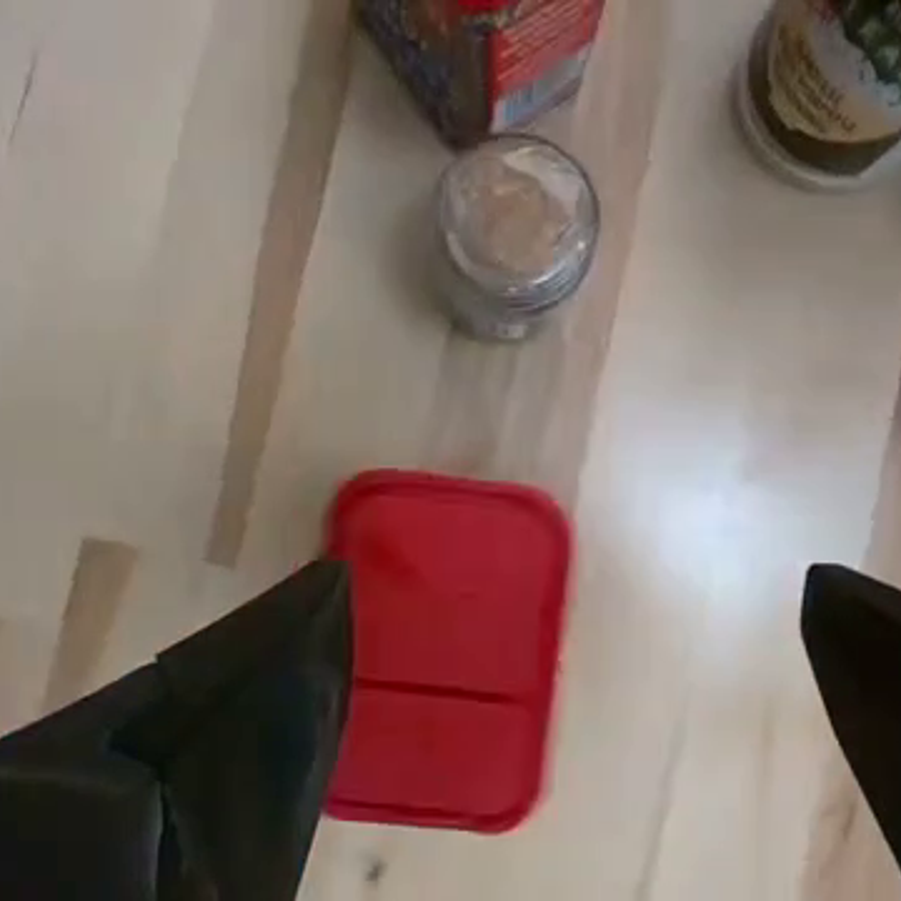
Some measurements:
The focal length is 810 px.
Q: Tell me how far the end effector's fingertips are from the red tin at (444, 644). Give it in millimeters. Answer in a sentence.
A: The separation between the fingertips and the red tin at (444, 644) measures 52 mm.
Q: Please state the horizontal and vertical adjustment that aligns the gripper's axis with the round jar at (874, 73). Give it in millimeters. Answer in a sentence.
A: Aligning the claw with the round jar at (874, 73) in the end effector's frame takes 74 mm to the right and 73 mm up.
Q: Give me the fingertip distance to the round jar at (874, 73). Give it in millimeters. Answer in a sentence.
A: The round jar at (874, 73) is located 152 mm from the end effector's fingertips.
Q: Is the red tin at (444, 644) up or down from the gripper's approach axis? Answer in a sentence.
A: For pointing at the red tin at (444, 644), the required vertical shift in the gripper's frame is down.
